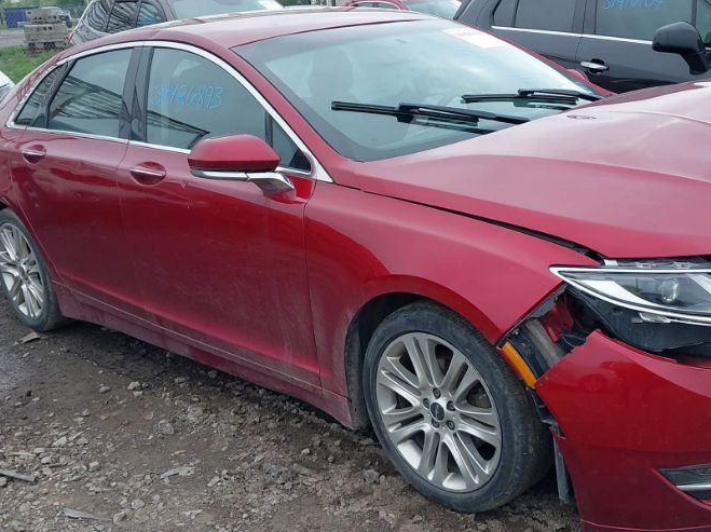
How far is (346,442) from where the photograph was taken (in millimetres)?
3626

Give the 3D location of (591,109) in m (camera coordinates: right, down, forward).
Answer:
(0.90, -0.59, 3.35)

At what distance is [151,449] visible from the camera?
3795 millimetres

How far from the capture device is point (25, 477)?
368 centimetres

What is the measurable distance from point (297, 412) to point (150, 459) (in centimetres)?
64

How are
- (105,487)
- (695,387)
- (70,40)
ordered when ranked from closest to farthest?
(695,387) → (105,487) → (70,40)

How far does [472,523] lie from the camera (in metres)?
2.96

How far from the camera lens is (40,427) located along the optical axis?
4117 mm

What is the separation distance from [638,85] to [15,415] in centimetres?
421

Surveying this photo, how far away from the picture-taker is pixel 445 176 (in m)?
2.89

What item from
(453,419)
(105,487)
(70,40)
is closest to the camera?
(453,419)

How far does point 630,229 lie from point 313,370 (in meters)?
1.41

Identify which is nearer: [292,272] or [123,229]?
[292,272]

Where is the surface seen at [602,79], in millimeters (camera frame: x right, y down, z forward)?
(1664, -1258, 5964)

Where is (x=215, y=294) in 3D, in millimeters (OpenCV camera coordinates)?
(-572, 117, 3738)

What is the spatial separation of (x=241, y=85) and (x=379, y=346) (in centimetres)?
123

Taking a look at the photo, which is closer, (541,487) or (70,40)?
(541,487)

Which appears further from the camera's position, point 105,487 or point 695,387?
point 105,487

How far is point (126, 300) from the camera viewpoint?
4.32 metres

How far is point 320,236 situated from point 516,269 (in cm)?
83

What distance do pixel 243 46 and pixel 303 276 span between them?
107 cm

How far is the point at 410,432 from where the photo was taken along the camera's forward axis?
3.07 m

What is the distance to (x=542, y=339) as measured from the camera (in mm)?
2533
